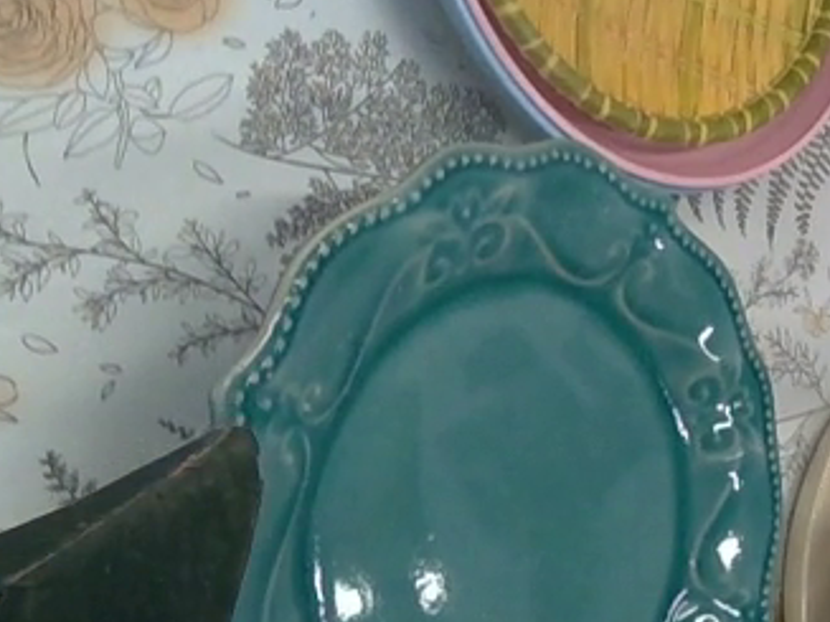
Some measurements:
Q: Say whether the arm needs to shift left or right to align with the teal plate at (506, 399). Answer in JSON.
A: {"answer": "left"}
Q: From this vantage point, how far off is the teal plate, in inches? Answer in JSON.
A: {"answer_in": 10.6}
